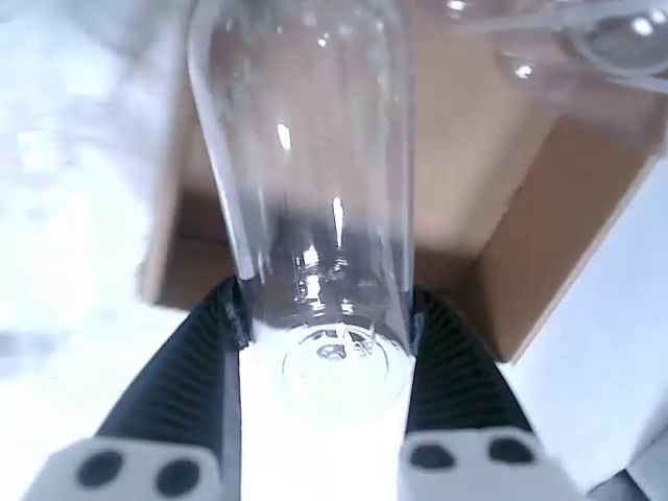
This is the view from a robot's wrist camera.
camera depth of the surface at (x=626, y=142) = 17.6 cm
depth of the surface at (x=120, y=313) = 20.4 cm
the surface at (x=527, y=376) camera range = 27.1 cm
